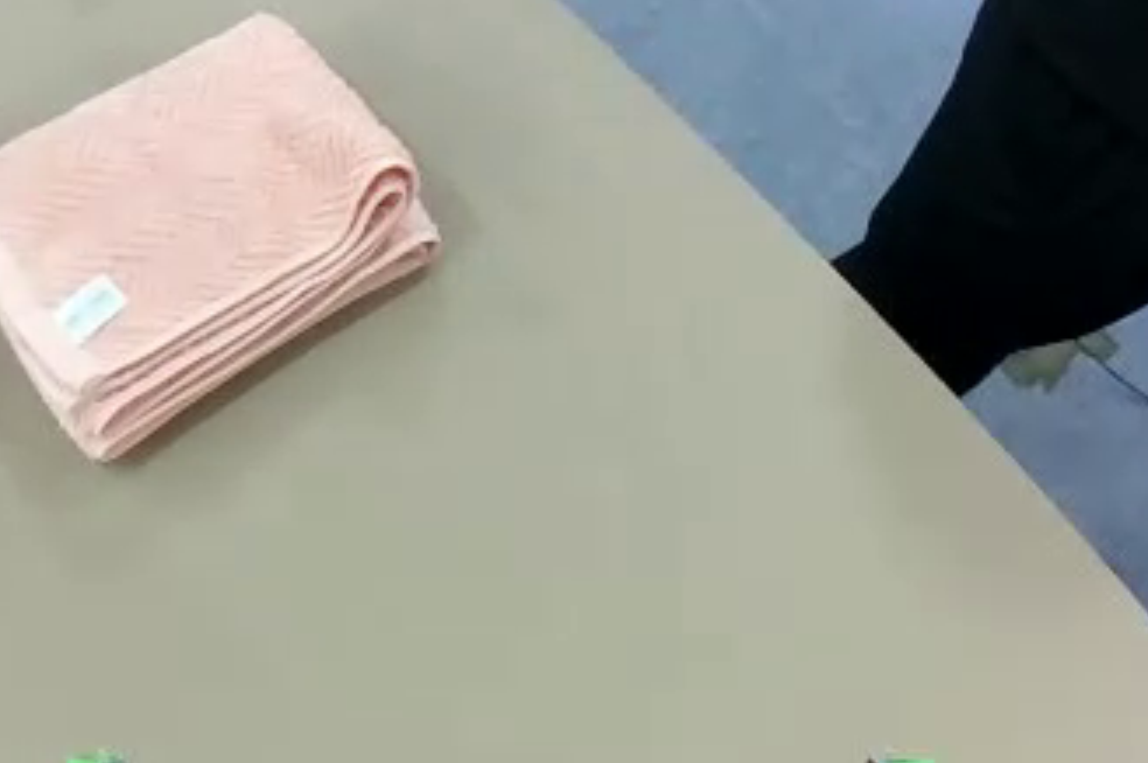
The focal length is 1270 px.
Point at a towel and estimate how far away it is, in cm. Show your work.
Pixel: (187, 222)
Edge pixels: (7, 335), (369, 109)
Apparent size = √((369 − 7)² + (335 − 109)²) = 427 px
Physical size ≈ 24.0 cm
Depth = focal length × physical size / apparent size = 1270 × 24.0 / 427 = 71.4 cm
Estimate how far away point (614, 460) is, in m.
0.695
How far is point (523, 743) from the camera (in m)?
0.633
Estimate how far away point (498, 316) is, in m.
0.729
